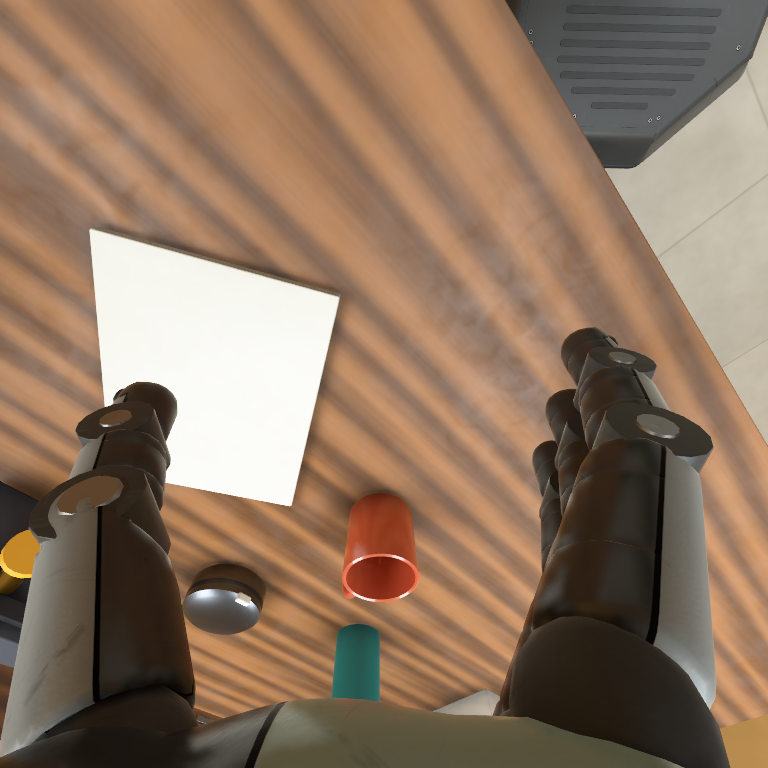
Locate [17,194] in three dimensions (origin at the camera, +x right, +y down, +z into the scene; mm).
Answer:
(-284, -147, 290)

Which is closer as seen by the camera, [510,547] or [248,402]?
[248,402]

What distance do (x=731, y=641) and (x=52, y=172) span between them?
1.060m

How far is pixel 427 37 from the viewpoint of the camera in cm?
24.8

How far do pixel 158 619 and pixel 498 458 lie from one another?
399 mm

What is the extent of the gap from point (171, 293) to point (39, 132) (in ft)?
0.440

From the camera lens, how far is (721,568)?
1.714 ft

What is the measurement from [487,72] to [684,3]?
2.401ft

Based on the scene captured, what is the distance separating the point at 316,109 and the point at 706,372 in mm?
424

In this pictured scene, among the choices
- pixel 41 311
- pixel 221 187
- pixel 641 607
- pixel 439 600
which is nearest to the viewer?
pixel 641 607

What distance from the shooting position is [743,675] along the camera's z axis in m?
0.671

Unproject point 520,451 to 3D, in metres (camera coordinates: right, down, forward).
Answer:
(0.152, 0.075, 0.418)

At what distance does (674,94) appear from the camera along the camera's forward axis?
702mm

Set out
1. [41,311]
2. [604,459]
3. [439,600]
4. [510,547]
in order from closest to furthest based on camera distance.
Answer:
[604,459] < [41,311] < [510,547] < [439,600]

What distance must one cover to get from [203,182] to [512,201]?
0.788ft

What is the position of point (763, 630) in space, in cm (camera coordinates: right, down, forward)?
(60.8, 39.5, 60.0)

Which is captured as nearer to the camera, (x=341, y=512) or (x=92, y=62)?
(x=92, y=62)

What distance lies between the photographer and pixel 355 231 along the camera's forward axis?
0.305m

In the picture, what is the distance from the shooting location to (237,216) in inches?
11.77

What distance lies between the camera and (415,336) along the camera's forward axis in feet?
1.149

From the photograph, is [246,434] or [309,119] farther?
[246,434]

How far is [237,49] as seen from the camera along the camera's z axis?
25.0 centimetres

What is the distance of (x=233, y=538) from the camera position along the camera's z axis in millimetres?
483
